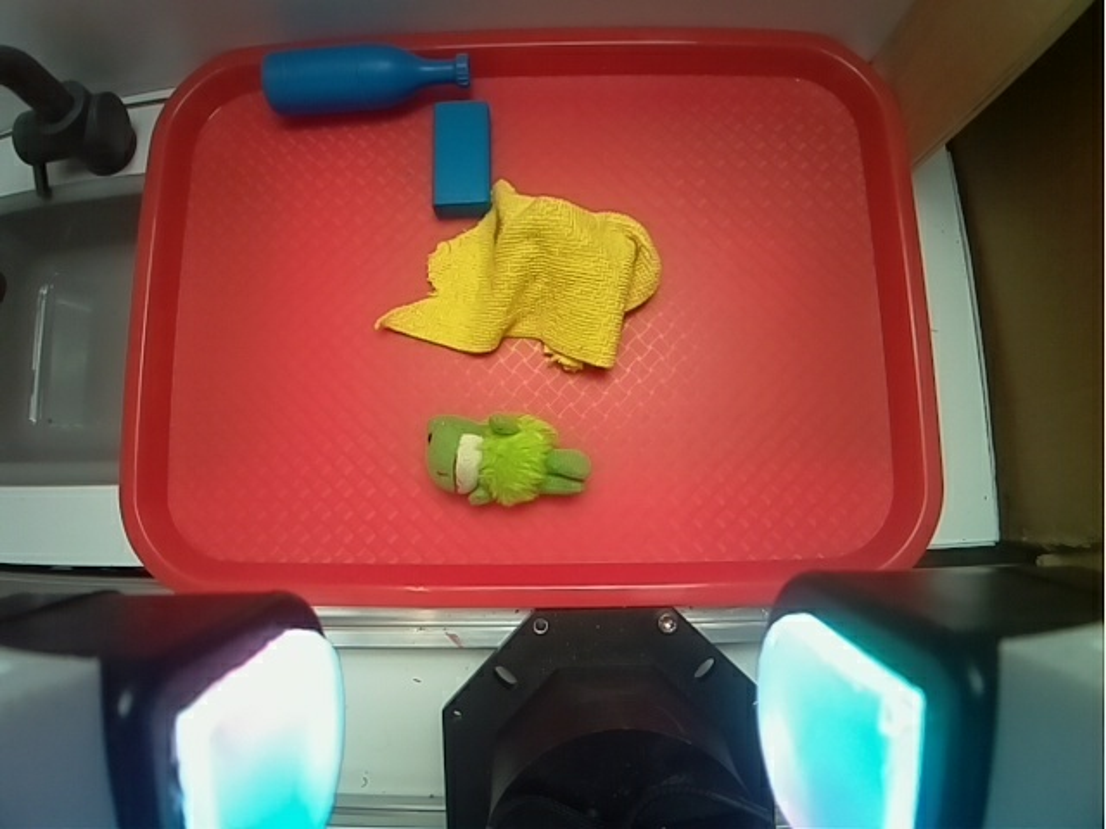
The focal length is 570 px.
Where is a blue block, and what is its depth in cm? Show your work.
Location: (462, 156)
Opposite edges: (434, 159), (491, 159)
Apparent size = 491 - 434 = 57 px
Actual size ~ 3.1 cm
Depth = focal length * actual size / apparent size = 570 * 3.1 / 57 = 31.0 cm
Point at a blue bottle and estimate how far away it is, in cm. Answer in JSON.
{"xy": [355, 78], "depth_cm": 30.2}
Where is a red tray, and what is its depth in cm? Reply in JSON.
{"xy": [778, 311], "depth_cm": 30.3}
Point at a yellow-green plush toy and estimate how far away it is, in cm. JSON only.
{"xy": [503, 460], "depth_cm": 28.2}
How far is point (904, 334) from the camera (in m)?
0.289
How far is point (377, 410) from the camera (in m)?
0.306
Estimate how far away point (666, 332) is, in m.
0.304
